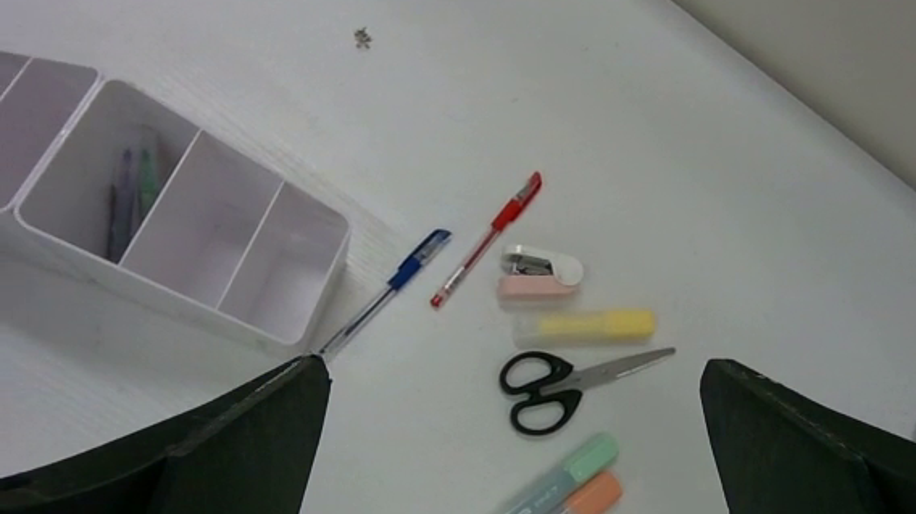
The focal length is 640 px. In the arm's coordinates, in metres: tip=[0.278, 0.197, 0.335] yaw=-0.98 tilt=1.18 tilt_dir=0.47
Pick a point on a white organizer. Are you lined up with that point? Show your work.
White organizer: pixel (213, 245)
Going straight down, the gripper lands at: (389, 449)
Gap right in the image ≈ -0.133 m
Gap up in the image ≈ 0.139 m
Image right, in the arm's axes = (cos(yaw), sin(yaw)) = (cos(-0.98), sin(-0.98)) = (0.557, -0.830)
Image up, in the arm's axes = (-sin(yaw), cos(yaw)) = (0.830, 0.557)
Move = gap right × image right + gap up × image up = -0.133 × (0.557, -0.830) + 0.139 × (0.830, 0.557) = (0.041, 0.188) m
New position = tip + move = (0.278, 0.197) + (0.041, 0.188) = (0.319, 0.385) m
Distance to move = √(0.041² + 0.188²) = 0.192 m
Lined up (within 0.02 m)? 0.192 ≥ 0.02, so no
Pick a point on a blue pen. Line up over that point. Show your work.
Blue pen: pixel (428, 248)
Going straight down, the gripper lands at: (389, 449)
Gap right in the image ≈ 0.022 m
Gap up in the image ≈ 0.153 m
Image right, in the arm's axes = (cos(yaw), sin(yaw)) = (cos(-0.98), sin(-0.98)) = (0.557, -0.830)
Image up, in the arm's axes = (-sin(yaw), cos(yaw)) = (0.830, 0.557)
Move = gap right × image right + gap up × image up = 0.022 × (0.557, -0.830) + 0.153 × (0.830, 0.557) = (0.139, 0.067) m
New position = tip + move = (0.278, 0.197) + (0.139, 0.067) = (0.417, 0.264) m
Distance to move = √(0.139² + 0.067²) = 0.154 m
Lined up to begin with (within 0.02 m)? 0.154 ≥ 0.02, so no
